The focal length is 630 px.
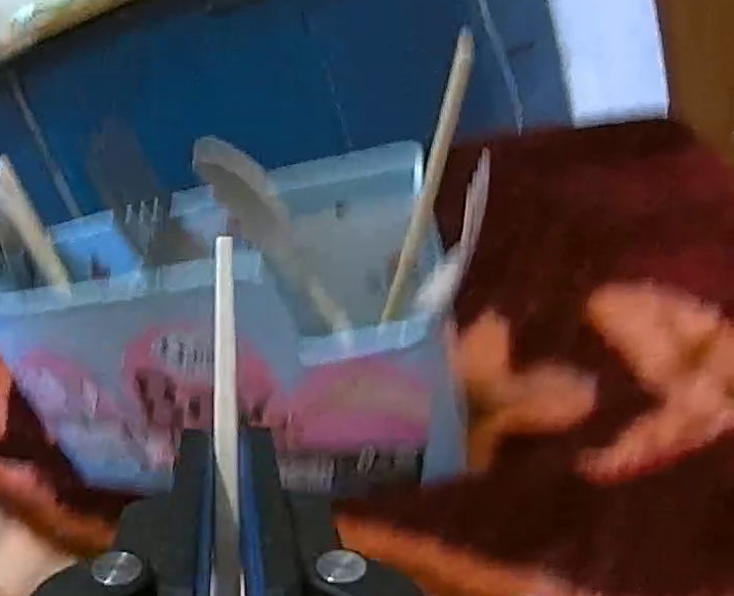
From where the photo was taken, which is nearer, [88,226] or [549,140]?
[88,226]

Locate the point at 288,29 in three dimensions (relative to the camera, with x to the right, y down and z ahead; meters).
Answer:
(-0.109, -0.422, 0.917)

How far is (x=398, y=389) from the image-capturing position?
21.0 centimetres

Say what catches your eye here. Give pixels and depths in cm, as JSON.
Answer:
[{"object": "pale chopstick", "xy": [225, 335], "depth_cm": 14.6}, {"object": "blue utensil box", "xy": [115, 376], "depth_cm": 22.1}, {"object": "wooden spoon", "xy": [268, 222], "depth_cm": 22.1}]

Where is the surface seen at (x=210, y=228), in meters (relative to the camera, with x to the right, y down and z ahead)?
(-0.063, -0.029, 0.249)

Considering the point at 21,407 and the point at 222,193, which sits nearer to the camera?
the point at 222,193

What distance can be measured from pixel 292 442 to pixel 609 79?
1498 millimetres

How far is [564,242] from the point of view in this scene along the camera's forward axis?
0.339 metres

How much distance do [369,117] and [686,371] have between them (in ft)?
2.976

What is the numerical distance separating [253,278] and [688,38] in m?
1.321

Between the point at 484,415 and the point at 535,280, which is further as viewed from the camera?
the point at 535,280

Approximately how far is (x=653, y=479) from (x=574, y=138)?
1.009ft

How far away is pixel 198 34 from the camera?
81.5 cm

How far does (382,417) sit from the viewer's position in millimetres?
218

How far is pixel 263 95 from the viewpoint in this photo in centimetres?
91.9

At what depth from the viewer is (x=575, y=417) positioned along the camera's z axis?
25.9cm

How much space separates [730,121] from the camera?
118.1 cm

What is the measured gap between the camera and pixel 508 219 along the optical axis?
37.5 centimetres
